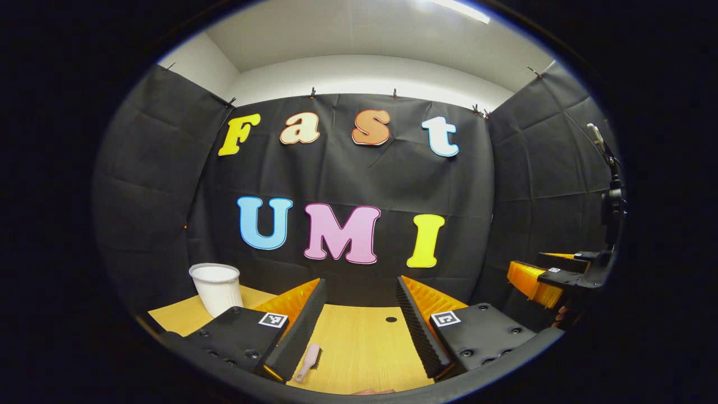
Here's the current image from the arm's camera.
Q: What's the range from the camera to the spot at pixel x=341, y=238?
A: 0.786 metres
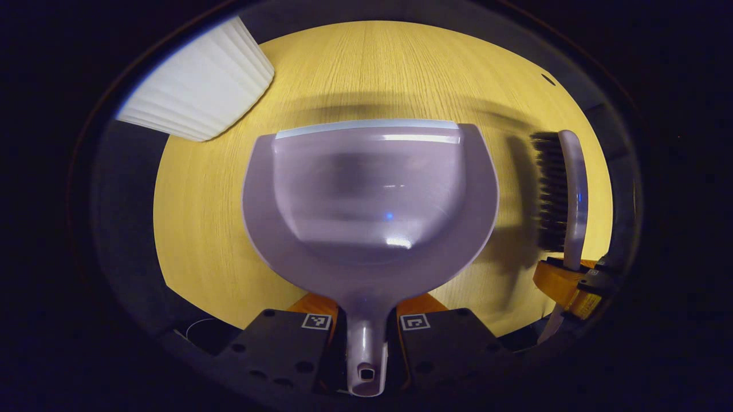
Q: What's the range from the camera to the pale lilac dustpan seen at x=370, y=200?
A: 0.145 metres
